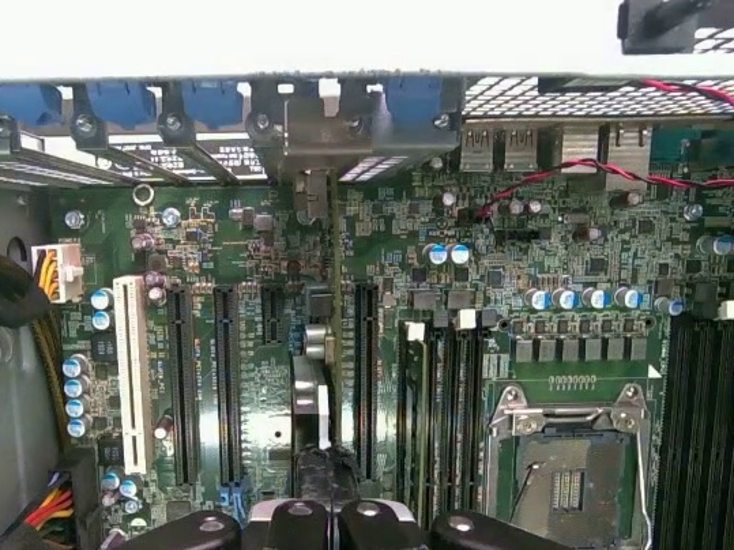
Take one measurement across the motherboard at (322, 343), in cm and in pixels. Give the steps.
Physical size ≈ 27.5 cm
Opposite edges: (62, 325), (670, 368)
Apparent size = √((670 - 62)² + (368 - 325)²) = 610 px
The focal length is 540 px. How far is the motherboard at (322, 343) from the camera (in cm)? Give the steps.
Depth = focal length · physical size / apparent size = 540 · 27.5 / 610 = 24.3 cm
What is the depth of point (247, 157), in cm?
16.0
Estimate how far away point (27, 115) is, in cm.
11.4
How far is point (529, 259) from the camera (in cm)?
23.5
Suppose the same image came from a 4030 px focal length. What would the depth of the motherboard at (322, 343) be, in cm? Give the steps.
Depth = focal length · physical size / apparent size = 4030 · 27.5 / 610 = 181.7 cm
